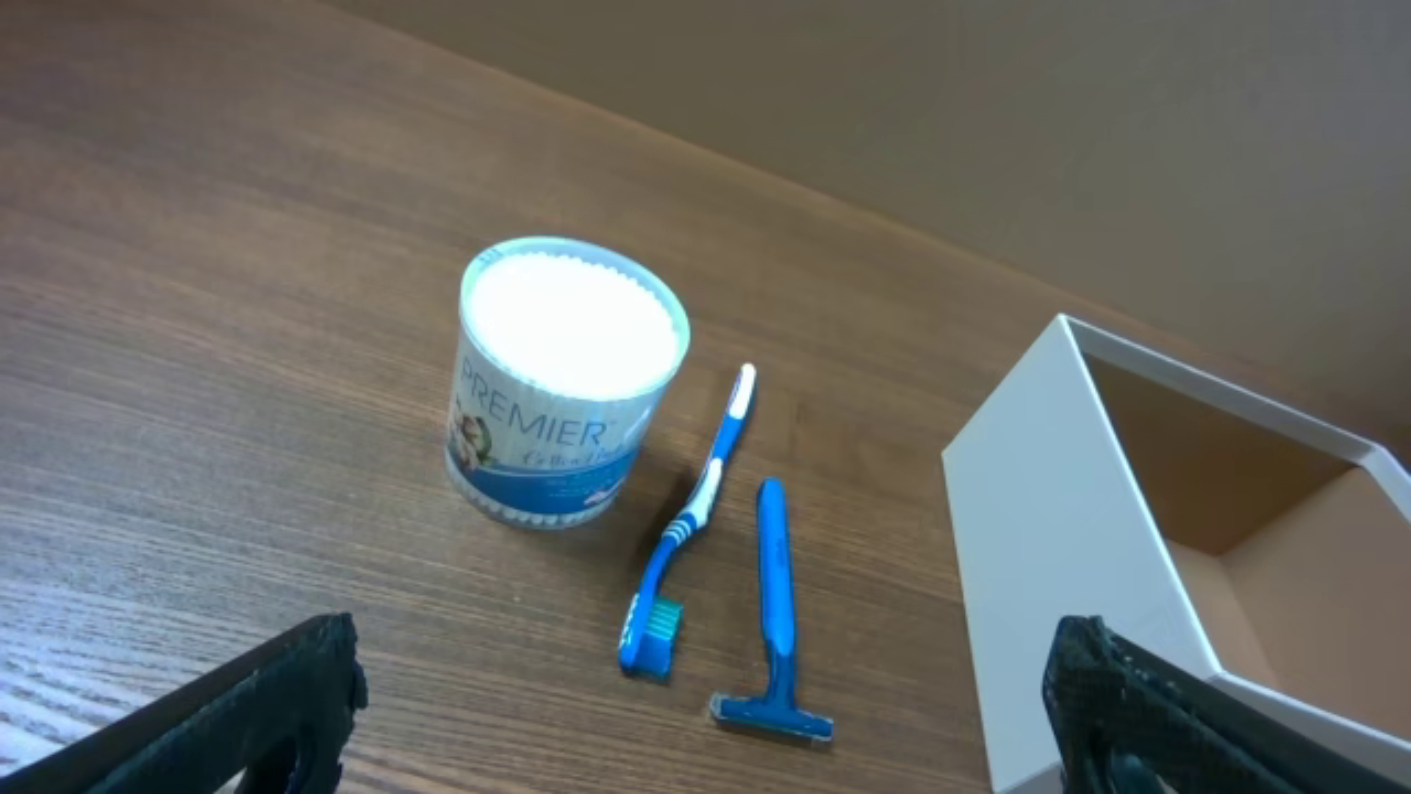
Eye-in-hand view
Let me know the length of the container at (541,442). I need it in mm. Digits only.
108
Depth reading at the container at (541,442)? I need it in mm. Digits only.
238
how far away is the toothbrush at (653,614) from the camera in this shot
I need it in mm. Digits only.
254
